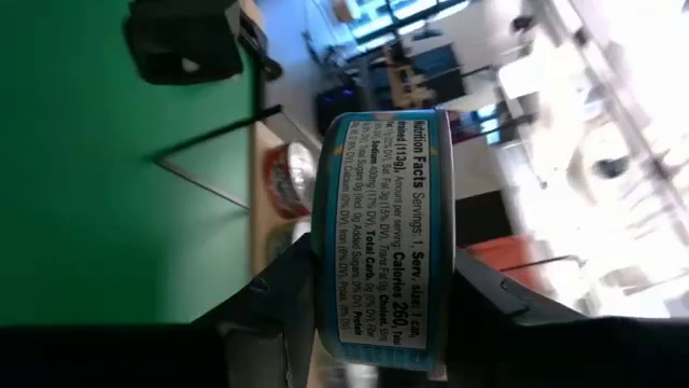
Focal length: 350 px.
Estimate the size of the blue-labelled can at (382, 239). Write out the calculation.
Actual span ≈ 6.8 cm
Opposite edges: (382, 112), (382, 366)
Span in the image = 366 - 112 = 254 px
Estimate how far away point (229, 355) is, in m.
0.04
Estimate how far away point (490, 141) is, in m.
4.78
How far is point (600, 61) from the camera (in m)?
2.76
